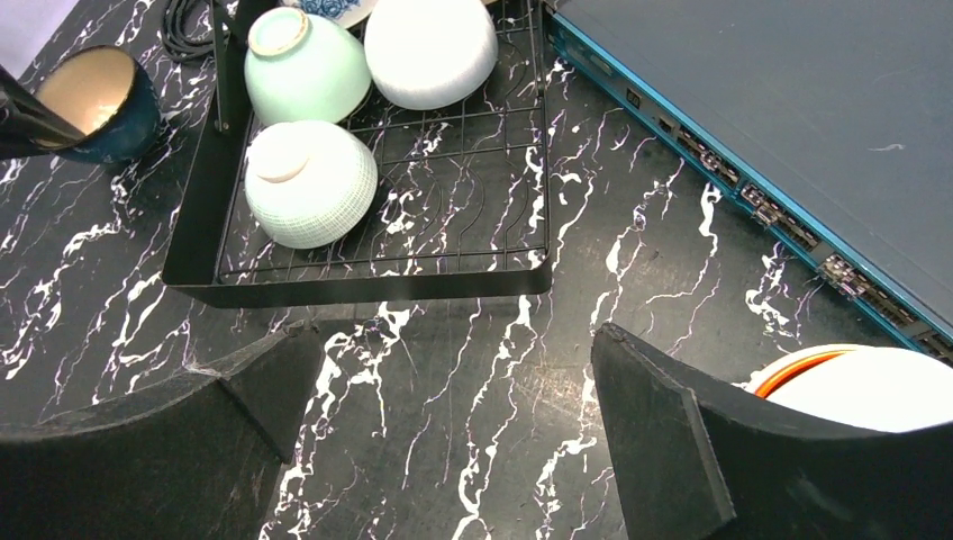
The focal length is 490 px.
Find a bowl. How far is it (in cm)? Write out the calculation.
Pixel: (97, 90)
Edge pixels: (48, 108), (157, 101)
Span in the image = √((157 - 48)² + (108 - 101)²) = 109 px
Physical span ≈ 10.1 cm
Depth = focal length · physical span / span in the image = 490 · 10.1 / 109 = 45.4 cm
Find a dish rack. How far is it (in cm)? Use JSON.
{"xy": [447, 241], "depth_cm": 40.1}
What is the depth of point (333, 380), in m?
0.378
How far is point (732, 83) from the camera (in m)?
0.351
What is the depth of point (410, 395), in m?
0.362
